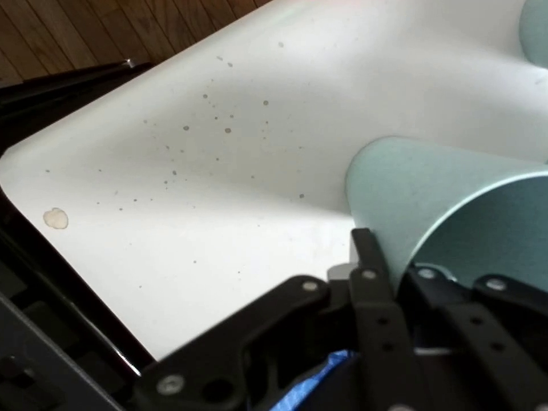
Prompt: Could you check which is nearer to the camera, point column 289, row 251 or the held cup at column 422, row 188? Format: JSON
Response: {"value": "held cup at column 422, row 188"}

Prompt: Checking: how far is point column 273, row 127 from my camera right now, in m? Round it. Format: JSON
Response: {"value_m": 0.23}

Prompt: Camera-to-point column 326, row 78 range, in m? Round it. Format: JSON
Response: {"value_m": 0.23}

Prompt: What distance separates point column 296, row 108 from the camera, in m? Round it. Format: JSON
Response: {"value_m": 0.23}

Prompt: Which of point column 491, row 323 or point column 409, row 266 is the shorter distance from the camera? Format: JSON
Response: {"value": "point column 491, row 323"}

Prompt: In this picture, how far from the camera is point column 453, row 196, in m? Round it. Format: JSON
Response: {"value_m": 0.13}

